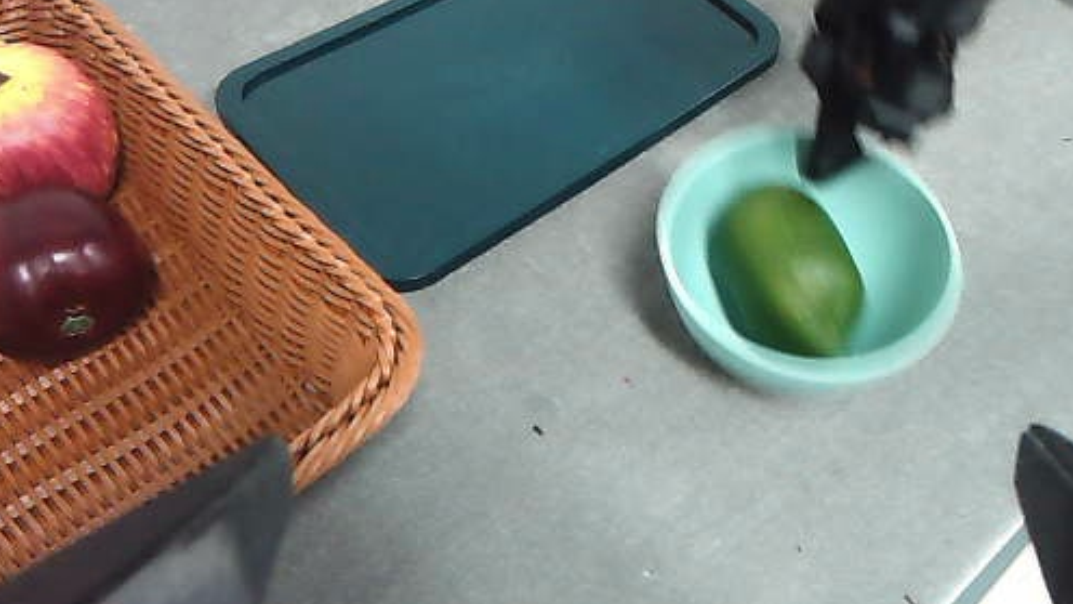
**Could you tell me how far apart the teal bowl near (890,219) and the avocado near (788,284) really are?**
2.4 in

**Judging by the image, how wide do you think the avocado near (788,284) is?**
2.3 in

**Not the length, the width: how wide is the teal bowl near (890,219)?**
4.8 in

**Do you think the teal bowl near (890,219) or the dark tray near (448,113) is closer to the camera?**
The teal bowl

